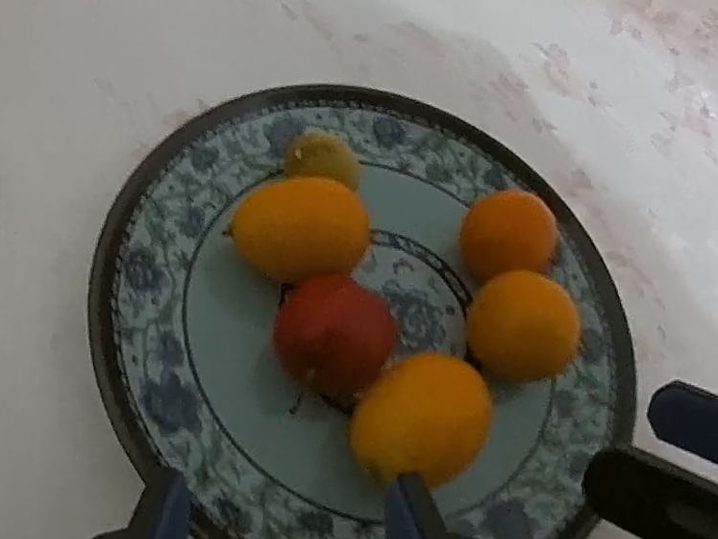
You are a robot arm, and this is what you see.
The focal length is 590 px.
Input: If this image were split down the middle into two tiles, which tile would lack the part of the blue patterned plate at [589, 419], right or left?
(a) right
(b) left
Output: (b)
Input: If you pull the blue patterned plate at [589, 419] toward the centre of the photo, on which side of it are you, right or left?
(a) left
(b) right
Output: (a)
